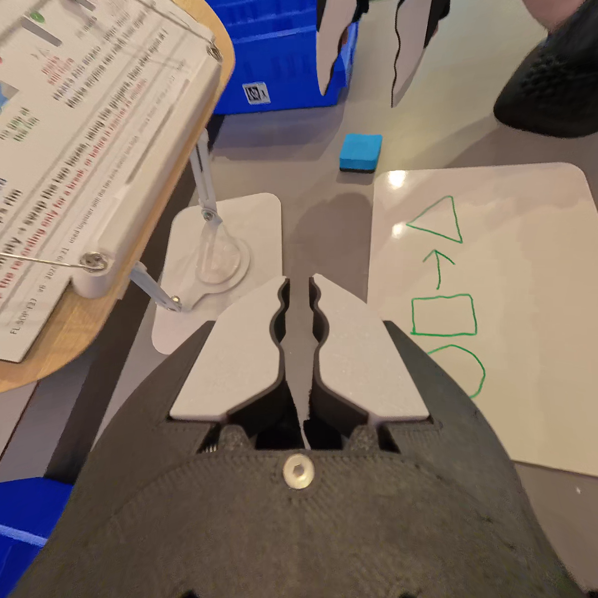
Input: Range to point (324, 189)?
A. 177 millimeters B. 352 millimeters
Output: B
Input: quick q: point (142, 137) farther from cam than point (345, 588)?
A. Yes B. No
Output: A
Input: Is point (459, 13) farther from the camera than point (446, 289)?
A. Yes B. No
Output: A
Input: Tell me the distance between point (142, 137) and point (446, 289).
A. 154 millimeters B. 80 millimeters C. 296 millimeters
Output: C
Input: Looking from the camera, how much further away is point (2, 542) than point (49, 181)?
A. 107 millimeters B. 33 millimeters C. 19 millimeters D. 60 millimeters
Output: A
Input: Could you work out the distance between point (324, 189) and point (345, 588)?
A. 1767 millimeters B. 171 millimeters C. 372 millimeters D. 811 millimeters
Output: C
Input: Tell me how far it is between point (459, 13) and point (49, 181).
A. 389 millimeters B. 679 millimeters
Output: B
